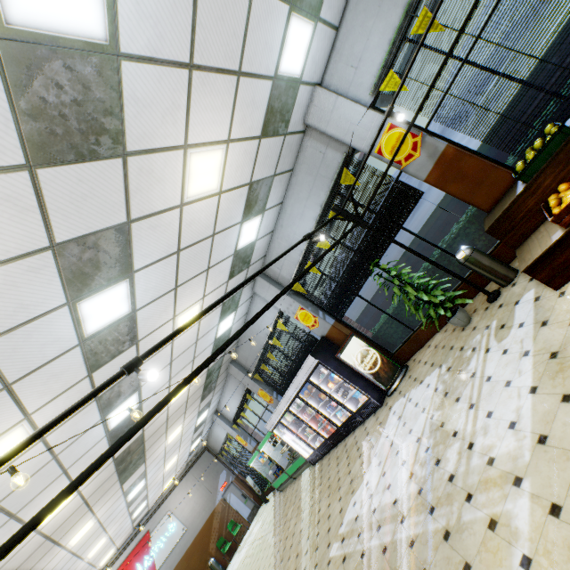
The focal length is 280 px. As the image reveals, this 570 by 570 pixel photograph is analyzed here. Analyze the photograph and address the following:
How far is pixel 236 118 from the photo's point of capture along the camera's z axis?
431 cm

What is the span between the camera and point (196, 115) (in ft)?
12.0

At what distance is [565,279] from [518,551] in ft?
10.2

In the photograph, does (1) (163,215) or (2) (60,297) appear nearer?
(2) (60,297)

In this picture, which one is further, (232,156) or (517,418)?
(232,156)

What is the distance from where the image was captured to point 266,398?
11.9 metres

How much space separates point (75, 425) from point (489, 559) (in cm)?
623

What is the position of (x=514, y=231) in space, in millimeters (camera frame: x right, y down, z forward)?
(3508, -824, 4359)

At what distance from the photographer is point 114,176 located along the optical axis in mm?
3195

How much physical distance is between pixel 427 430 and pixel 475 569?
2.24 meters

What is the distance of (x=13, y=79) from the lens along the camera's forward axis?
83.3 inches

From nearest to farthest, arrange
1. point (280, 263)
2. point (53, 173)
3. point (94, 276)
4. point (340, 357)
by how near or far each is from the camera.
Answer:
point (53, 173) → point (94, 276) → point (340, 357) → point (280, 263)

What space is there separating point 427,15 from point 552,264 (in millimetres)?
4163

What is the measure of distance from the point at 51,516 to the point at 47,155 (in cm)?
801

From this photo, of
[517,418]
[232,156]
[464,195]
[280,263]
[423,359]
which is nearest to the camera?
[517,418]

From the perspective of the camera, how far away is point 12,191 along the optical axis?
8.15ft

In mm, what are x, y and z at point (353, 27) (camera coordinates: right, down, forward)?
(1228, -4647, 5137)

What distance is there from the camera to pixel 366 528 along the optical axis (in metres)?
4.48

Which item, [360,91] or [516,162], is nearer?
[516,162]

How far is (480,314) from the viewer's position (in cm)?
538

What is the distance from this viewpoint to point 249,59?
3.90 m

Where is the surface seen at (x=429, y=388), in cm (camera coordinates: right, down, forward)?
(277, 199, 546)

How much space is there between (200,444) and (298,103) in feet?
61.3
